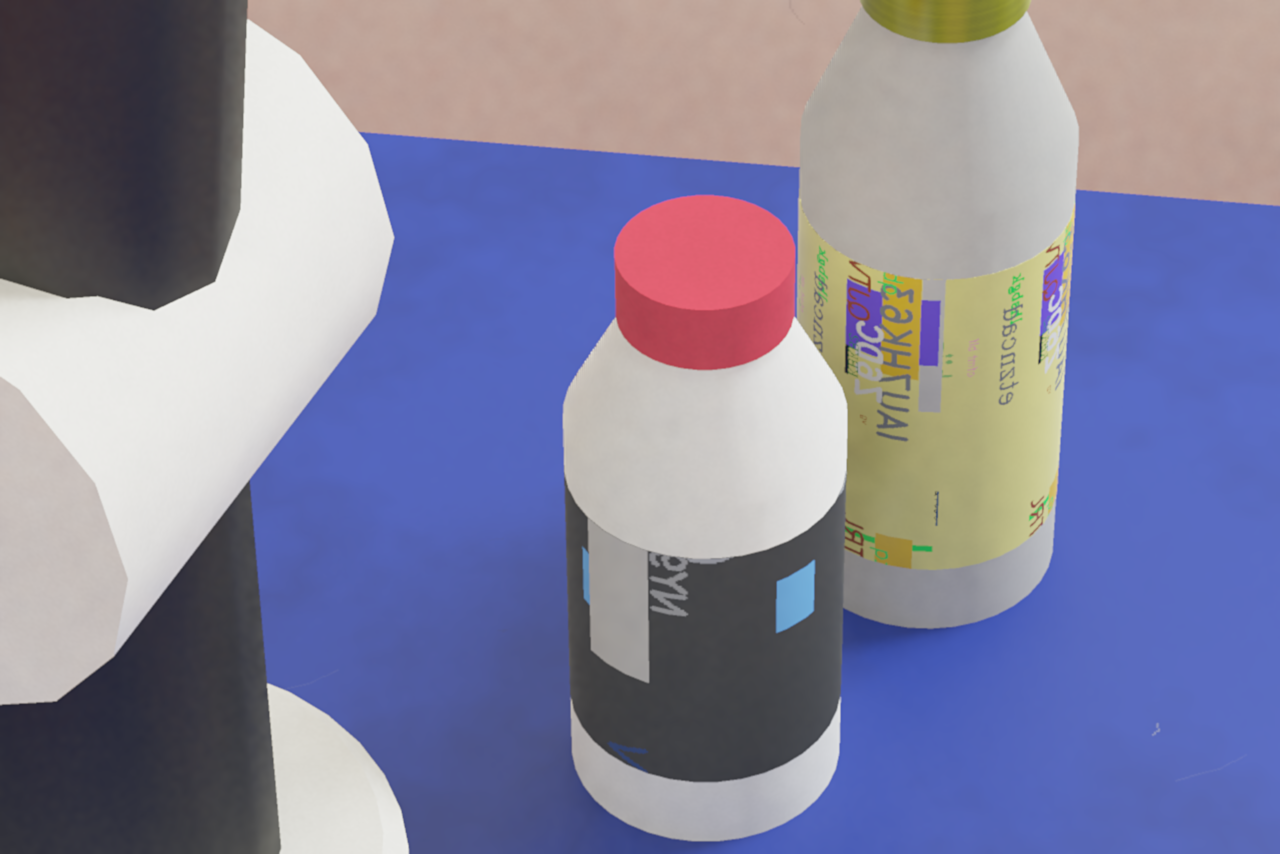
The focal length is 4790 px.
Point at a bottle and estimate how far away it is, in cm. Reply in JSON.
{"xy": [705, 533], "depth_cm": 80.2}
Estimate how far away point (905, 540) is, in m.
0.878
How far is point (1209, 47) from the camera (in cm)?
119.7
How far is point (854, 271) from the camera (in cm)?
84.2
